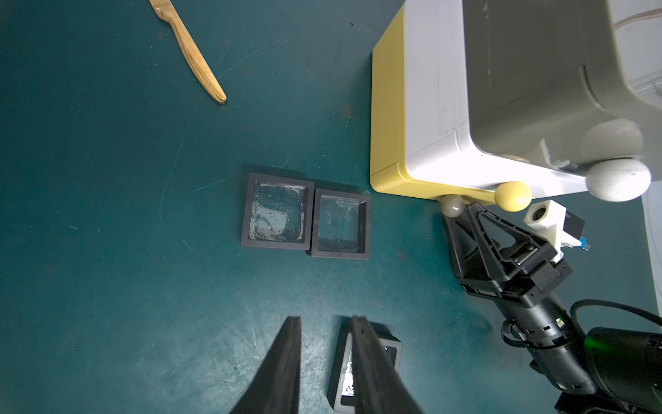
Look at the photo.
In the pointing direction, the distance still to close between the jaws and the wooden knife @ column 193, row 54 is 220 mm.
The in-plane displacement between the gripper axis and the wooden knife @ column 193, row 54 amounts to 141 mm to the left and 108 mm up.
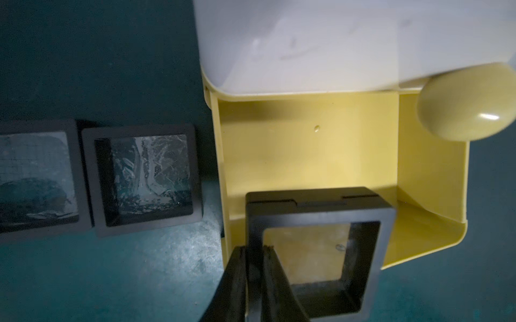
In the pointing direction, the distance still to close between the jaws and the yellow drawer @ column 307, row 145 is 92 mm.
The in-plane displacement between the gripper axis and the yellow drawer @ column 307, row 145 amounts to 48 mm to the right and 22 mm up.
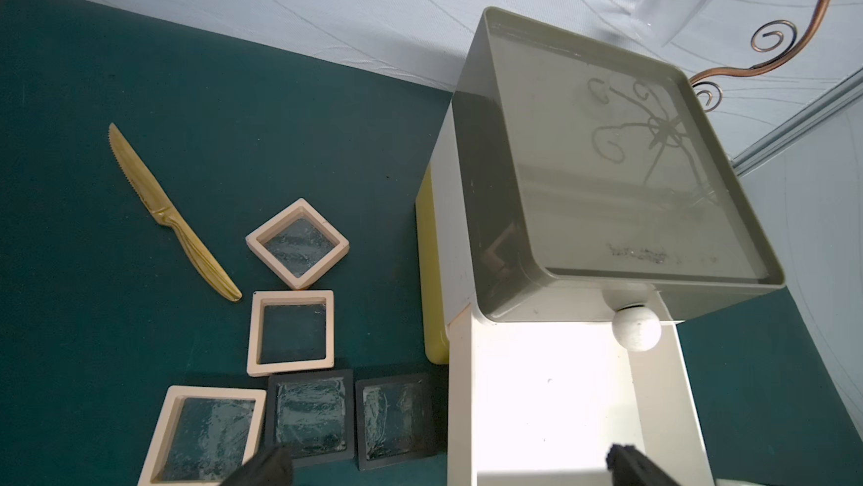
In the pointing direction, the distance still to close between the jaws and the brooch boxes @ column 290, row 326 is 201 mm.
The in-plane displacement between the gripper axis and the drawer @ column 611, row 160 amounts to 107 mm to the right and 55 mm up.
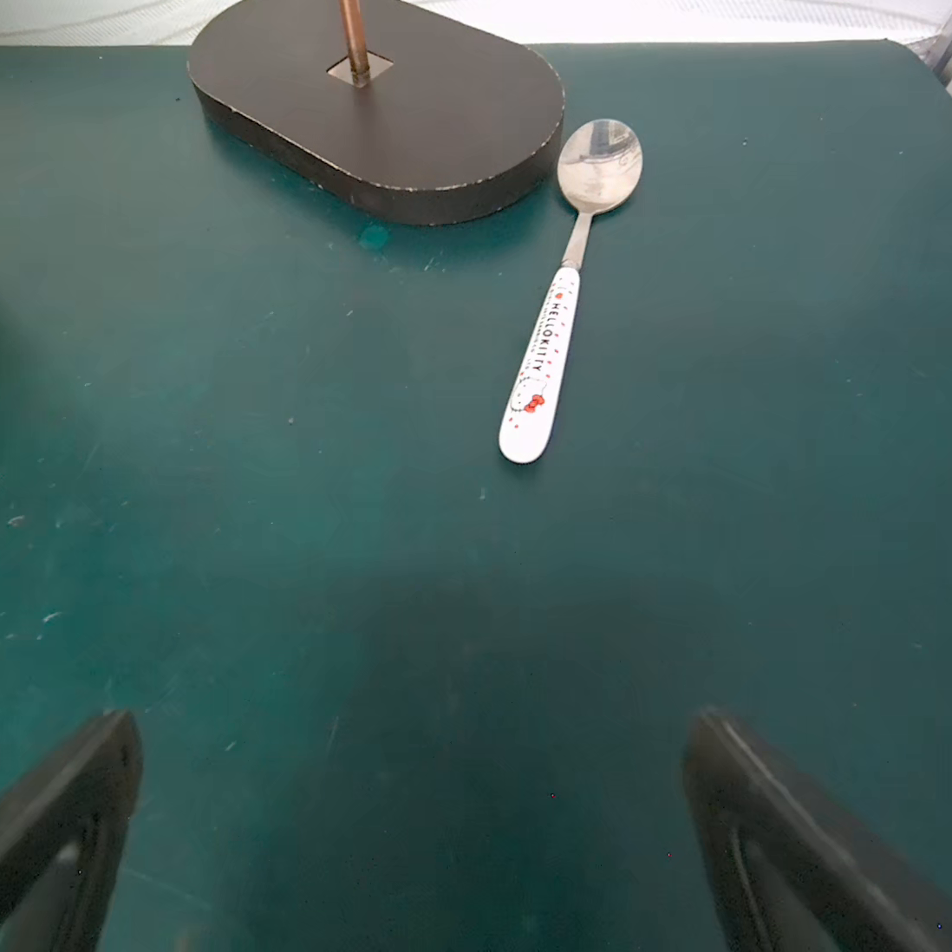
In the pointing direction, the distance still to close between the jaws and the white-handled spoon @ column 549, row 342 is 143 mm.
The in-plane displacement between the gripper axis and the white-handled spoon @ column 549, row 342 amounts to 52 mm to the right and 16 mm up.
